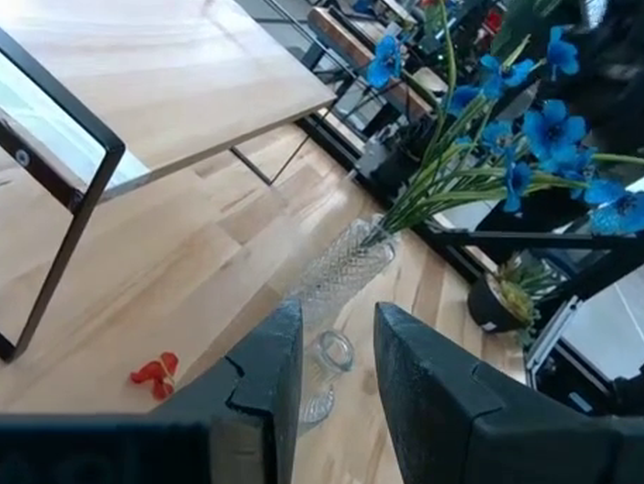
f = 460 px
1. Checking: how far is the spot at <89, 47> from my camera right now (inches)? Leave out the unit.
11.4
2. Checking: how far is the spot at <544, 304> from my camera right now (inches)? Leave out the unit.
31.6
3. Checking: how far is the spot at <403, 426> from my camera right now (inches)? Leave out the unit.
3.3
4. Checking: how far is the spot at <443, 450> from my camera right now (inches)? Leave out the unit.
2.7
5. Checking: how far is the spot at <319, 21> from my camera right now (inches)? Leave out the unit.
72.8
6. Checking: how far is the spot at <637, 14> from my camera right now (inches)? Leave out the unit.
16.1
